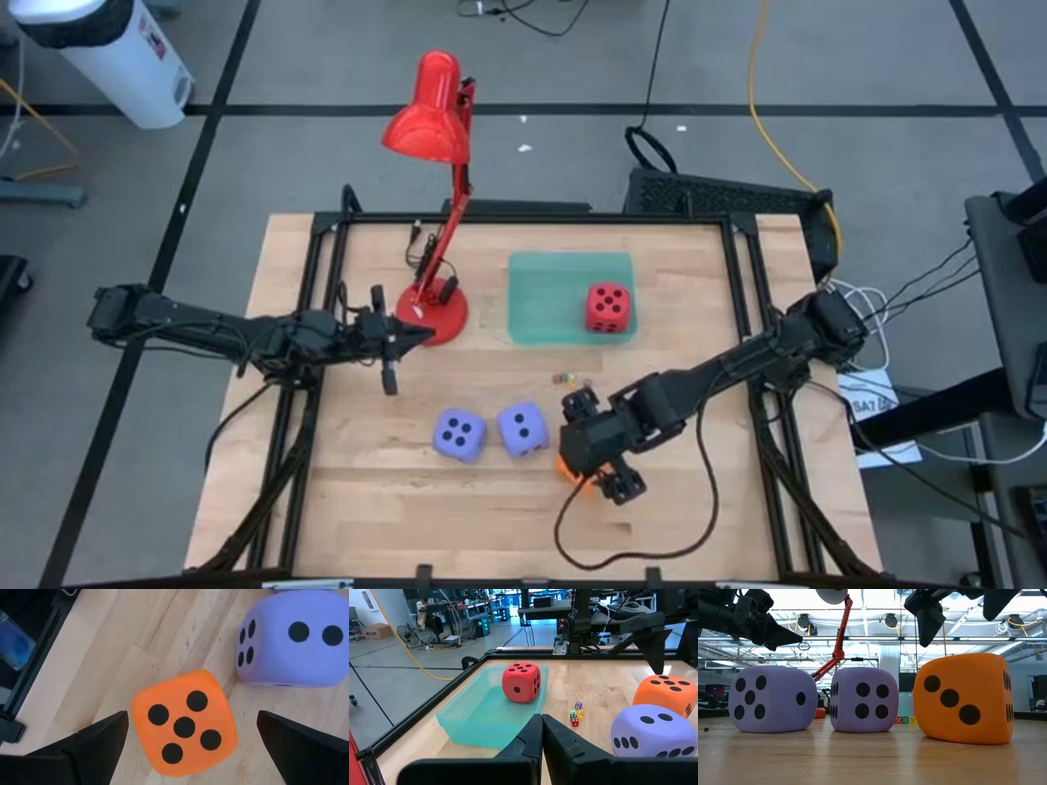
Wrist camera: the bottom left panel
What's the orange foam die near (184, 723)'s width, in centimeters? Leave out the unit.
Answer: 7.6
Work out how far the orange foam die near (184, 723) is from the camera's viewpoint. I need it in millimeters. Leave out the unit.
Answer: 140
